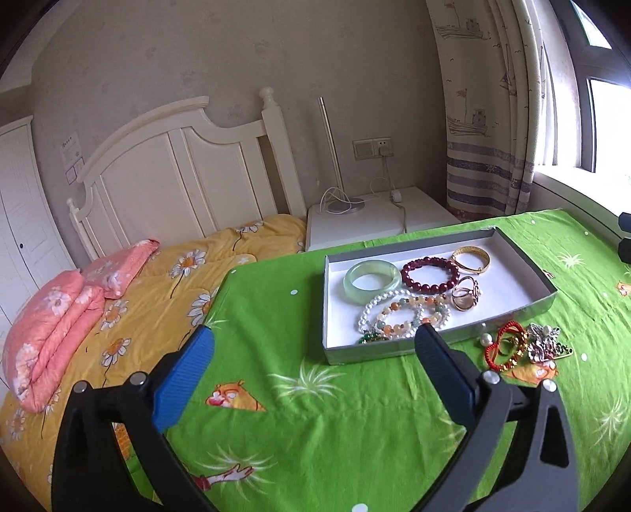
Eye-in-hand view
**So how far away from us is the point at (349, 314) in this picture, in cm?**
It's about 29.3 centimetres away.

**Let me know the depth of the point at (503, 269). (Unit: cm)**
27.8 centimetres from the camera.

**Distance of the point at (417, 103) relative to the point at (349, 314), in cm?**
My estimate is 101.6 centimetres.

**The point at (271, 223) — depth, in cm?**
Maybe 97.8 centimetres.

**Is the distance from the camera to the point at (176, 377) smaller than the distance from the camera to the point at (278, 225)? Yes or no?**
yes

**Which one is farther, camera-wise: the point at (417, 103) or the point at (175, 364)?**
The point at (417, 103), it's more distant.

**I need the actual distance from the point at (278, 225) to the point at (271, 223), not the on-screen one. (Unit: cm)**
About 4.2 centimetres, straight-line.

